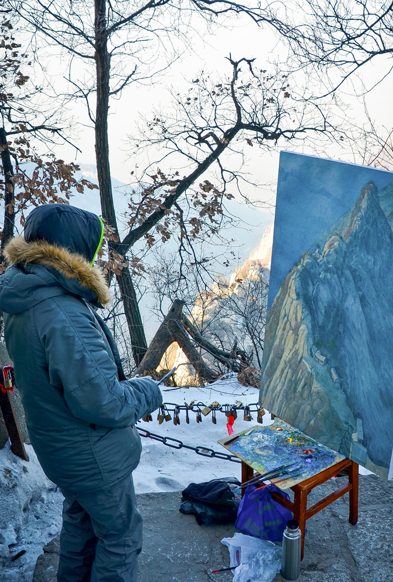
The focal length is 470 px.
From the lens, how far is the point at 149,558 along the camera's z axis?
9.14 feet

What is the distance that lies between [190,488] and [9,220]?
568 cm

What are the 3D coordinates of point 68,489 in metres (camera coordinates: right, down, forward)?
(-0.52, 0.81, 1.95)

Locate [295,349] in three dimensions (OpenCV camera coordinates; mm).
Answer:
(637, 376, 2987)

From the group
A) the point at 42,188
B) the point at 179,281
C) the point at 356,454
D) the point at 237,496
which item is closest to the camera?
the point at 356,454

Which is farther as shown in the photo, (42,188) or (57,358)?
(42,188)

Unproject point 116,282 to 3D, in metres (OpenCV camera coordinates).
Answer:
(-1.49, -0.15, 8.71)

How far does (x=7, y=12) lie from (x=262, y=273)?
27.9 feet

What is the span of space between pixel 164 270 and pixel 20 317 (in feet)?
23.3

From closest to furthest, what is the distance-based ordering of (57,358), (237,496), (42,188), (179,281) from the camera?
(57,358)
(237,496)
(42,188)
(179,281)

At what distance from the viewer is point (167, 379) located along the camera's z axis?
6692 mm

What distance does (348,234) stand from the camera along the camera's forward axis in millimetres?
2541

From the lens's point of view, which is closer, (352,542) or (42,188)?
(352,542)

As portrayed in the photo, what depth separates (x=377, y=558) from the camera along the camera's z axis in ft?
8.90

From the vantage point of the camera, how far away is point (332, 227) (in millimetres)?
2645

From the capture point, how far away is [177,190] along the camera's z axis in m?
8.51

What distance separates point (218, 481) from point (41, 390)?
1.93 meters

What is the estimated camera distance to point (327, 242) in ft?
8.83

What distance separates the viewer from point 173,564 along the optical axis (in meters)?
2.73

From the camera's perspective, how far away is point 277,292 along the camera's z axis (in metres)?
3.14

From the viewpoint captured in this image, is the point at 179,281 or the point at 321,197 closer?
the point at 321,197

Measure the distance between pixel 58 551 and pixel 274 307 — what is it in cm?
199

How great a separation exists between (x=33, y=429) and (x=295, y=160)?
6.89ft
